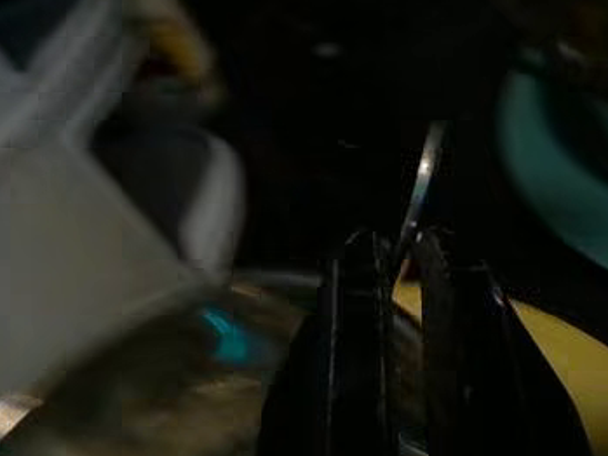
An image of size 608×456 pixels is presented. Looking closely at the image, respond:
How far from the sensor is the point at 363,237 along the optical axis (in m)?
0.103

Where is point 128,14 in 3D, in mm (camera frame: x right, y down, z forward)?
(-75, -91, 303)

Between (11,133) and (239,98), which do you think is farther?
(239,98)

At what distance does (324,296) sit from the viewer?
0.088 m

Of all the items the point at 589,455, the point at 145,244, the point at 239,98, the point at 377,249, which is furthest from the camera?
the point at 239,98

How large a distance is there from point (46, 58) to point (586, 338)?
0.653ft

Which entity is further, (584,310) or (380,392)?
(584,310)

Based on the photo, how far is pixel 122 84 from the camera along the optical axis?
0.286m

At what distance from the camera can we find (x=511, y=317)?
8.3 centimetres

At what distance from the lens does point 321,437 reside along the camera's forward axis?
0.073 m

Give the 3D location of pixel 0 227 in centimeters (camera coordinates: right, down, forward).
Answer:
(-10.1, -0.1, 24.5)

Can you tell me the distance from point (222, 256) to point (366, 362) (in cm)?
22.8

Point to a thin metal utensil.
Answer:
(422,185)

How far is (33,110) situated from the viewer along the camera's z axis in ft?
0.804

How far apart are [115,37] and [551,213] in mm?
182

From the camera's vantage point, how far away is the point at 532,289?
222mm

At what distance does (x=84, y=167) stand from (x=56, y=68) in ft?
0.119

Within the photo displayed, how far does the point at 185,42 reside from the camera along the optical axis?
1.325 ft
